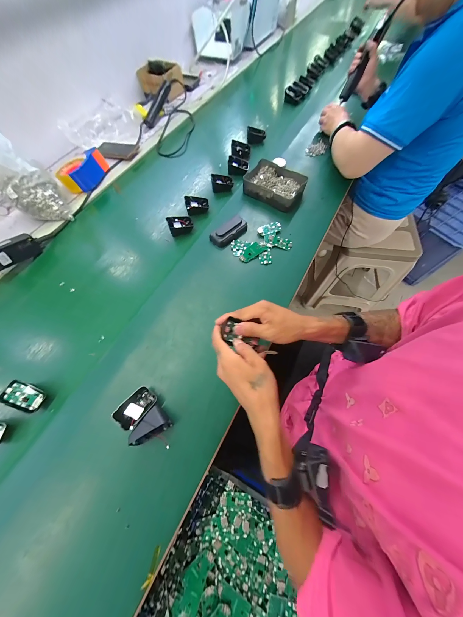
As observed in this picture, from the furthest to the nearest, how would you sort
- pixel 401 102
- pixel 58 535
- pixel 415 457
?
pixel 401 102, pixel 58 535, pixel 415 457

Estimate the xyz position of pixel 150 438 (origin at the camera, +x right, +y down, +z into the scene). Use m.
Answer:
(-0.146, 0.234, 0.358)

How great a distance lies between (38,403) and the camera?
15.06 inches

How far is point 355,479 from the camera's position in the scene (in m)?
0.24

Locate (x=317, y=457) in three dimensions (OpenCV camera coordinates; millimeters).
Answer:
(112, 194, 259)

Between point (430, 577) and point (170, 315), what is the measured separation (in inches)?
18.11

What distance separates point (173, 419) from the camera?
0.38m

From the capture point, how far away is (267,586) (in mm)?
372

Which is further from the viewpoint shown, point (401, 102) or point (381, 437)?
point (401, 102)

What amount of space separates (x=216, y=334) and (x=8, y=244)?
0.60 metres

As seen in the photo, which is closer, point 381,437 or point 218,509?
point 381,437

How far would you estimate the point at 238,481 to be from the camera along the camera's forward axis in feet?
1.28

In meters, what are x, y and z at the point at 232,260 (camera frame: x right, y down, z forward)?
(0.002, -0.125, 0.514)

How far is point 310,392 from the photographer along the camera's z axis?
473 millimetres

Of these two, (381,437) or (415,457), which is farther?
(381,437)

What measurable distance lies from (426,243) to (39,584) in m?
1.69

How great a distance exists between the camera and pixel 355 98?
0.71 meters

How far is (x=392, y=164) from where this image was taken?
56.3cm

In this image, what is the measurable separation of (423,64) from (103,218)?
37.50 inches

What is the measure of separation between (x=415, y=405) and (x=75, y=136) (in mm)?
1175

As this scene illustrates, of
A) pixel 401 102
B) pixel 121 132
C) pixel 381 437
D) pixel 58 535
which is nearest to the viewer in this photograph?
pixel 381 437

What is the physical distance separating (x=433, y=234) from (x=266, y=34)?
1786 millimetres

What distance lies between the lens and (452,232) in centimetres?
102.8
